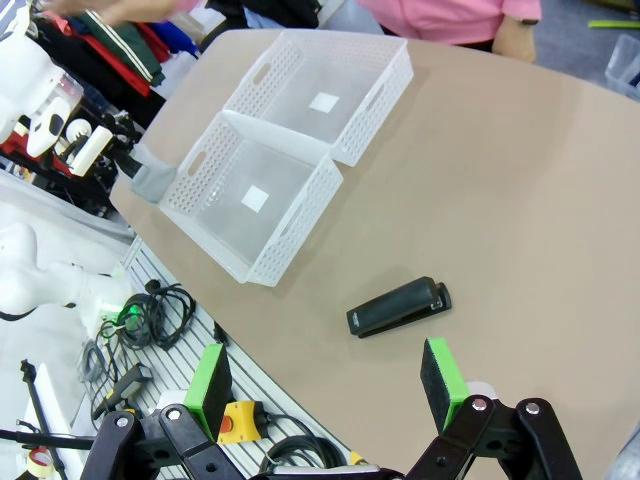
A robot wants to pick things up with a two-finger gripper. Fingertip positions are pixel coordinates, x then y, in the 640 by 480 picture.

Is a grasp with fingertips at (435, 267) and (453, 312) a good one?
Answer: No

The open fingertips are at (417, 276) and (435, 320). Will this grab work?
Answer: Yes

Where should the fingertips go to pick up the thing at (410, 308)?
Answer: [[389, 288], [406, 330]]

